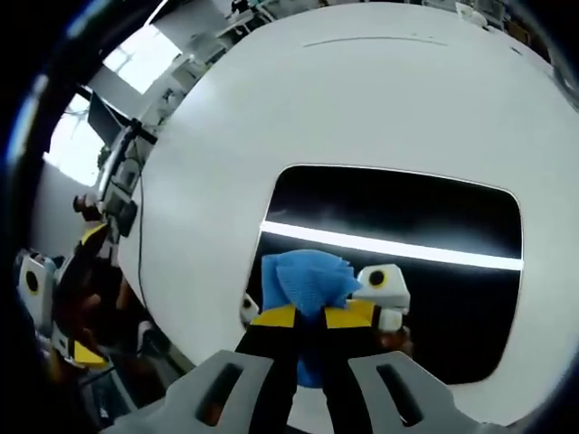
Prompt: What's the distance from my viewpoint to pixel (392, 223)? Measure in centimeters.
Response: ~12.6 centimeters

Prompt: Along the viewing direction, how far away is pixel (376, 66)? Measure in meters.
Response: ~0.187 meters

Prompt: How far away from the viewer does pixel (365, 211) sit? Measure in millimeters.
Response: ~136 millimeters

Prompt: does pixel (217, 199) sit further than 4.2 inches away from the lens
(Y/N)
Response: Y

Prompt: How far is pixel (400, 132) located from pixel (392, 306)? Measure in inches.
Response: ~5.9 inches

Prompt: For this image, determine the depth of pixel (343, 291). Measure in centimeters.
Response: ~10.3 centimeters

